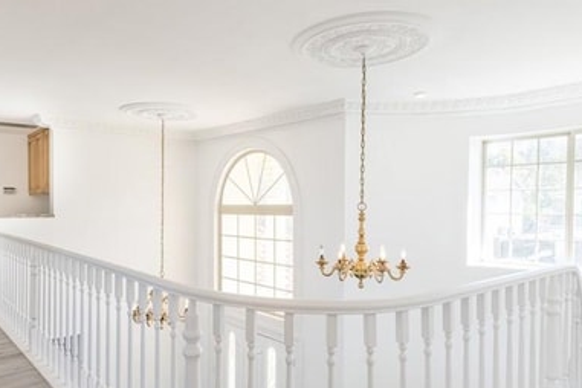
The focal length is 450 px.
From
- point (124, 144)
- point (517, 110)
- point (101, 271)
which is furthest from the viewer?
point (124, 144)

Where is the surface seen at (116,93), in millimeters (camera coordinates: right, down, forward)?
(-1736, -987, 4306)

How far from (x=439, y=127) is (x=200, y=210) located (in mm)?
3552

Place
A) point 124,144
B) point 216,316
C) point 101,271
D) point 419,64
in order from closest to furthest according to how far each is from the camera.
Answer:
point 216,316 < point 101,271 < point 419,64 < point 124,144

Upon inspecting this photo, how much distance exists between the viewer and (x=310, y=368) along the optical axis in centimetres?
484

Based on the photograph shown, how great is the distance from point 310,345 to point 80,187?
3617 millimetres

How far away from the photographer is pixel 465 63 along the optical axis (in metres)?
3.69

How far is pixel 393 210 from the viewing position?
16.5 ft

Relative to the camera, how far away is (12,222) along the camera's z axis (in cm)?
519

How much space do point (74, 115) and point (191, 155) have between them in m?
1.94

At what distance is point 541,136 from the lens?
4.76 m

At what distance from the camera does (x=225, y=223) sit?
6545mm

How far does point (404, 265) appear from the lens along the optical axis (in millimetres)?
3382

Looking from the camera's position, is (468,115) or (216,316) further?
(468,115)

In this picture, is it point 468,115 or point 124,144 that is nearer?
point 468,115

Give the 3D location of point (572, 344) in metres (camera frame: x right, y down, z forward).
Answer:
(1.66, 0.91, 2.88)

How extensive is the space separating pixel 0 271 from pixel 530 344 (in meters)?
4.67

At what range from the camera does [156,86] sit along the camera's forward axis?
4056mm

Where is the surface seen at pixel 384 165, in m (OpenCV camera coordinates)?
(0.97, -0.29, 5.00)

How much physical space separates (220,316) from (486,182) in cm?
425

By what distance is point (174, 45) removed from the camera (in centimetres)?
305

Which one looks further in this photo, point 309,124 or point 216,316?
point 309,124

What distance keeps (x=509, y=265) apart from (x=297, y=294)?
2.21m
